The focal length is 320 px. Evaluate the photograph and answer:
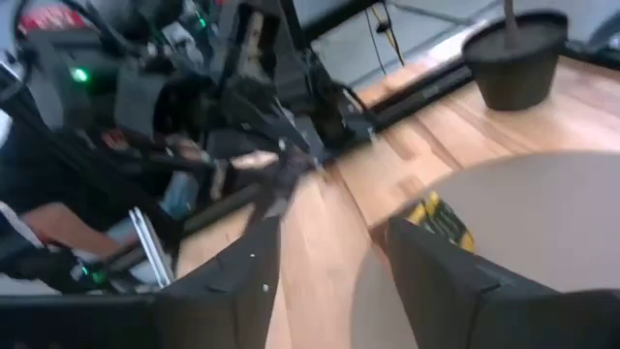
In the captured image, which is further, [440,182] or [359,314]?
[440,182]

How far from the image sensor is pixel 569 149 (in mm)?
365

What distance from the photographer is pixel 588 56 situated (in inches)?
17.38

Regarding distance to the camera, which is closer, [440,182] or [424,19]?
[440,182]

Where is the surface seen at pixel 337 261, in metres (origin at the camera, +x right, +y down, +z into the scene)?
(0.039, 0.110, 0.408)

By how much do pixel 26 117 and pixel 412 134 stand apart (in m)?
0.570

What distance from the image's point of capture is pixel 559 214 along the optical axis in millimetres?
318

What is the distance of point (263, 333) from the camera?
0.082m

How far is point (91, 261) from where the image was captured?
0.648 m

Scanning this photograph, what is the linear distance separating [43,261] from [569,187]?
811 mm

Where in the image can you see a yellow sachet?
(441, 222)

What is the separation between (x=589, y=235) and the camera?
29.2 centimetres

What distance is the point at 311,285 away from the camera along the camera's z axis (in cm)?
39.9

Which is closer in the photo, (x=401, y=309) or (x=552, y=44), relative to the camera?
(x=401, y=309)

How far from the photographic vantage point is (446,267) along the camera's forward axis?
0.070 meters

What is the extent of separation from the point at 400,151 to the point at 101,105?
15.80 inches

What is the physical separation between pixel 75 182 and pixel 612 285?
75.8 cm

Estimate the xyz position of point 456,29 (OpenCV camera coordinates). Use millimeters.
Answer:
(1234, -1211, 2573)
